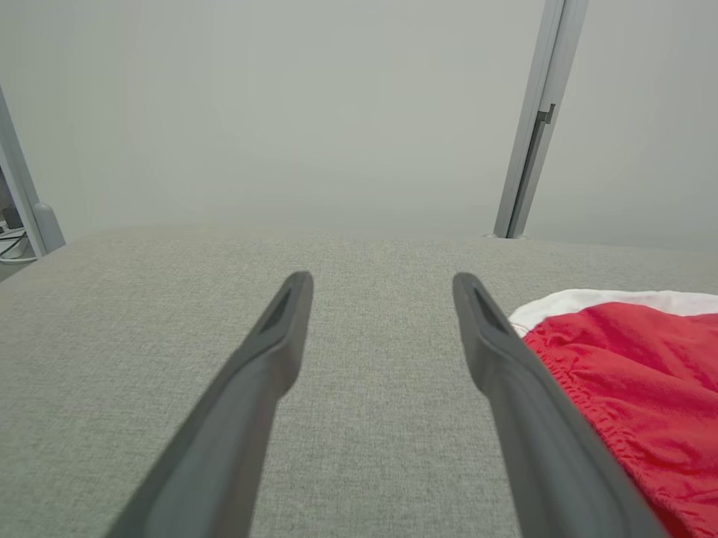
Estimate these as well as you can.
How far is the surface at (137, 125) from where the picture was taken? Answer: Its depth is about 708 mm.
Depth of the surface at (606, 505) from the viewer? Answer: Its depth is about 47 mm.
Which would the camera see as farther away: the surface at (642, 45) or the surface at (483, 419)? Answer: The surface at (642, 45) is deeper.
